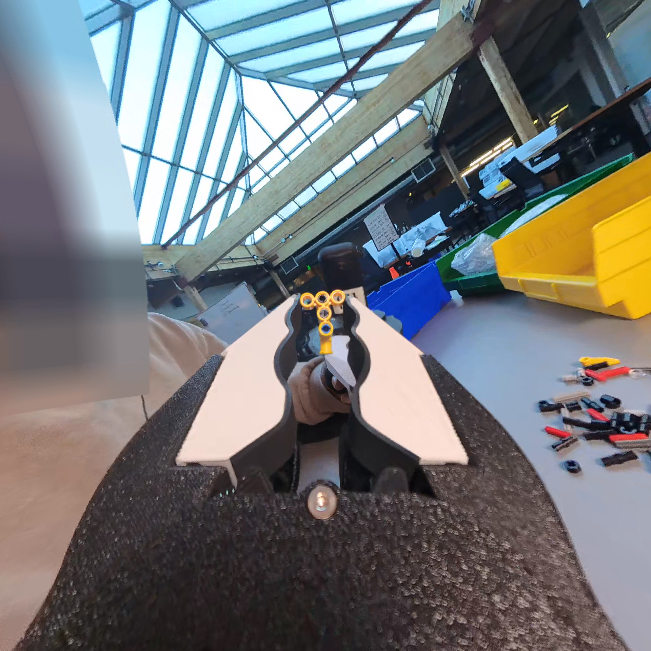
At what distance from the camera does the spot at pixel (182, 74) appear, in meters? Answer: approximately 4.400 meters
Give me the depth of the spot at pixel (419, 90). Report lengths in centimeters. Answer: approximately 453.3 centimeters
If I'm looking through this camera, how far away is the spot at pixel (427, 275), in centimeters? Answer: approximately 62.7 centimeters
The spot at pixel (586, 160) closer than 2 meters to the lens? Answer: nope
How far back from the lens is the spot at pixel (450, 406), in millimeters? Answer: approximately 76 millimeters
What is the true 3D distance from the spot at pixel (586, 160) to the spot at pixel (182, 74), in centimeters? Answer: approximately 624.0 centimeters
